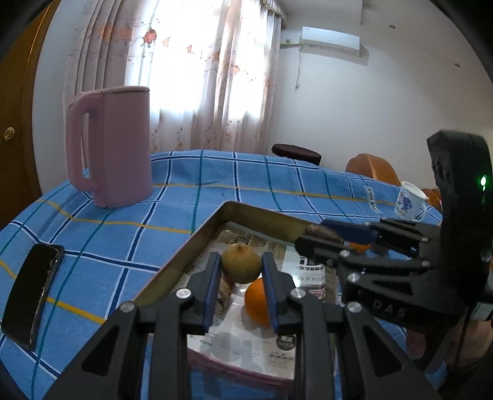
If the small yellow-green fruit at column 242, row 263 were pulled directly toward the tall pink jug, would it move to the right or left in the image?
left

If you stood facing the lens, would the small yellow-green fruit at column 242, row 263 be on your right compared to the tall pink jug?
no

